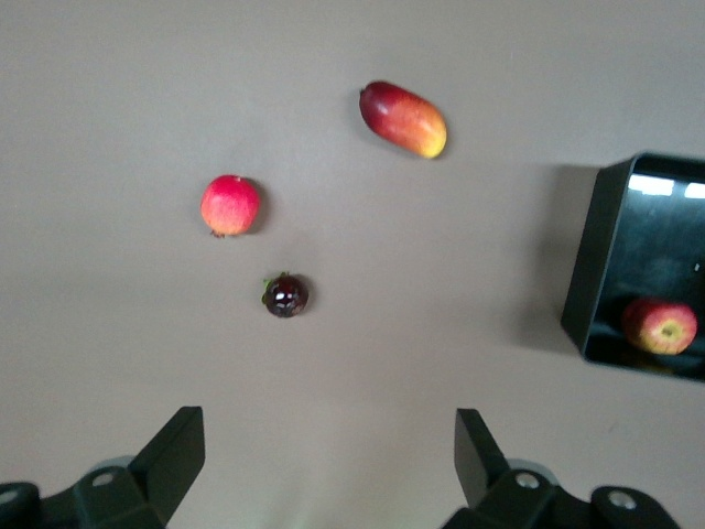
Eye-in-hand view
> What's the along-axis gap between the gripper tips and the small dark berry-like fruit at (284, 298)? Answer in a sentence.
The axial distance from the jaws to the small dark berry-like fruit at (284, 298) is 41.3 cm.
> Along the direction of approach, how far does the all-red round fruit at (231, 198) lie ahead of the tips? Answer in a sentence.
Along where the gripper points, the separation between its tips and the all-red round fruit at (231, 198) is 39.1 cm.
> In the wrist camera image, what side-to-side and up-down translation aligns the tool tip with the all-red round fruit at (231, 198)? Answer in a sentence.
Centering the claw on the all-red round fruit at (231, 198) means moving it 14.9 cm left and 11.8 cm up.
> For the small dark berry-like fruit at (284, 298), what's the left/right correction for the gripper? Answer in a sentence.
In the left-right direction, the small dark berry-like fruit at (284, 298) is displaced from the claw by 8.7 cm left.
